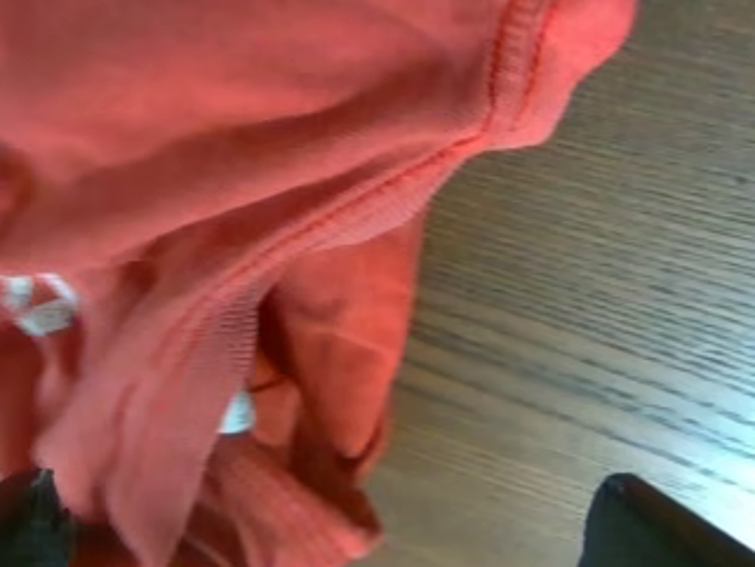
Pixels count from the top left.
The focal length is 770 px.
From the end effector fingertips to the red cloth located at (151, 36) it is 4.1 in.
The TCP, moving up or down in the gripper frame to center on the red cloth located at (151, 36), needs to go 1.7 in up.
